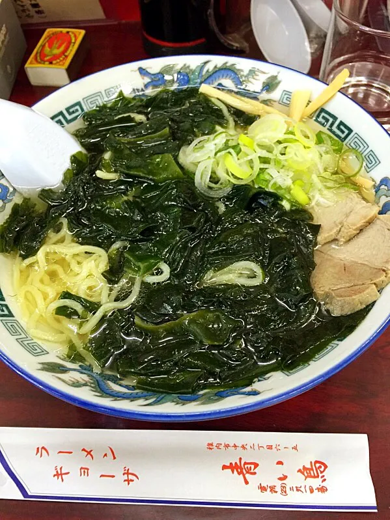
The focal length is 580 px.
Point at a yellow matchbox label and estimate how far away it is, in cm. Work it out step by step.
Position in the image: (56, 48)
Opposite edges: (26, 66), (84, 30)
Size in pixels = √((84 - 26)² + (66 - 30)²) = 68 px
True size ≈ 5.3 cm
Depth = focal length · true size / size in pixels = 580 · 5.3 / 68 = 45.2 cm
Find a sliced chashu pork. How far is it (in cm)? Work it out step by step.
Position in the image: (344, 218)
Opposite edges: (320, 230), (377, 205)
Size in pixels = √((377 - 320)² + (230 - 205)²) = 62 px
True size ≈ 3.6 cm
Depth = focal length · true size / size in pixels = 580 · 3.6 / 62 = 33.7 cm
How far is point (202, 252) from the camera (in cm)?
33.3
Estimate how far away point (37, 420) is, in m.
0.306
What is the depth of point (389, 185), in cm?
33.3
